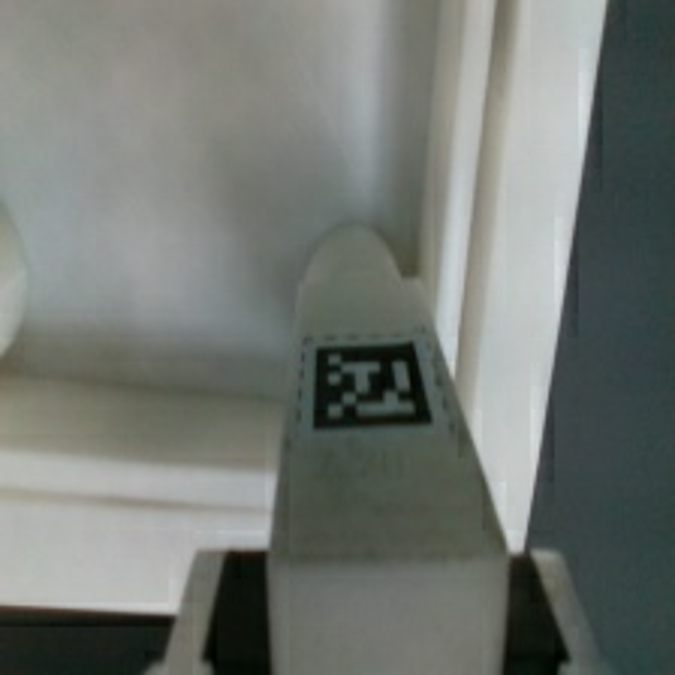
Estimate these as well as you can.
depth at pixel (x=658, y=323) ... 15.9 cm
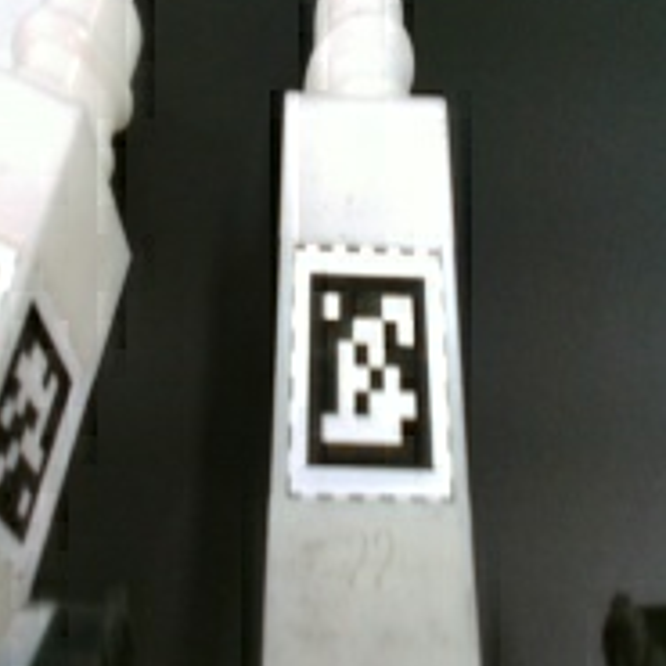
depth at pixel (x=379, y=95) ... 10.9 cm
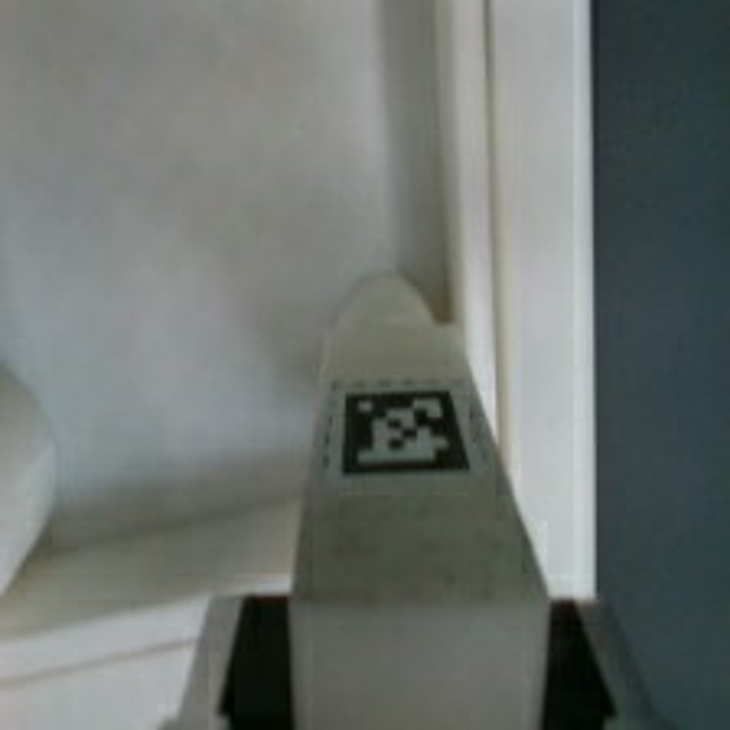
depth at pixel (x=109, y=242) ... 13.8 cm
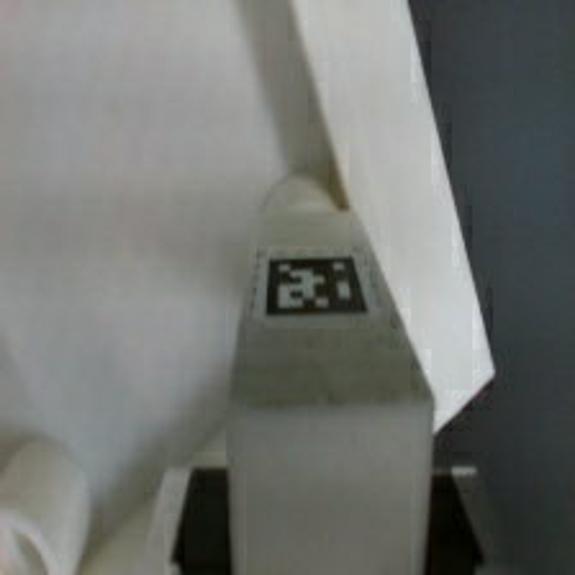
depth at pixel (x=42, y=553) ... 13.7 cm
